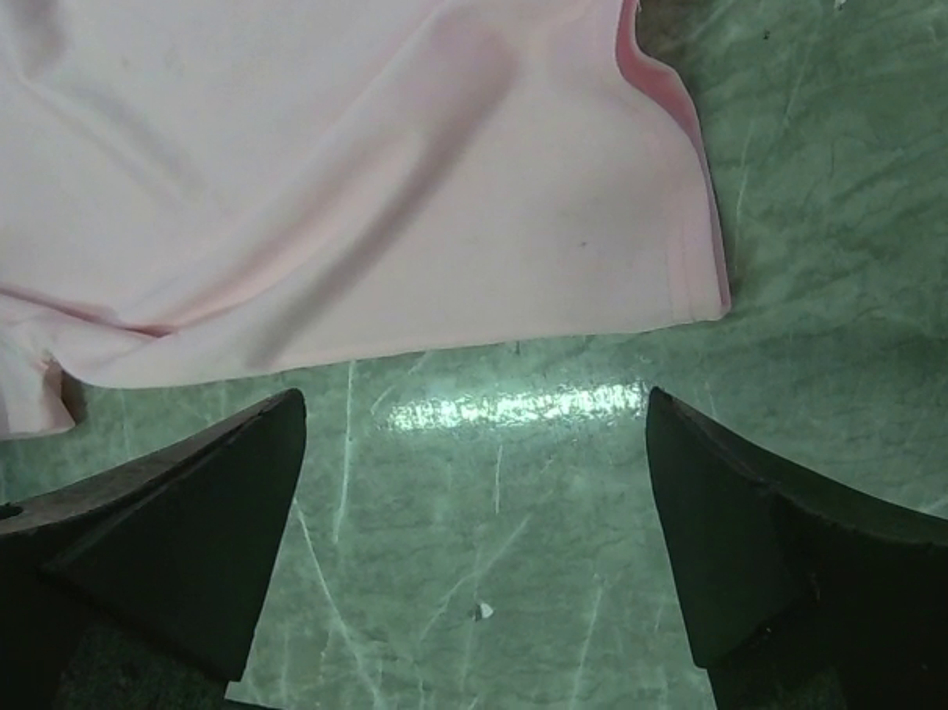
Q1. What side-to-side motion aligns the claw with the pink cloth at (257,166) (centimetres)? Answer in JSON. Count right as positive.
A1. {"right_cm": -10.3}

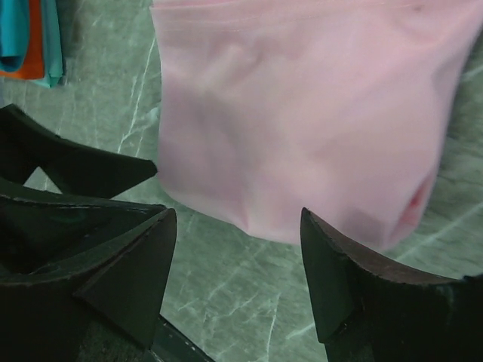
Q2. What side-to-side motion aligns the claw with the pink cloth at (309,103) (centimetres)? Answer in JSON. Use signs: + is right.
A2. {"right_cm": 4.8}

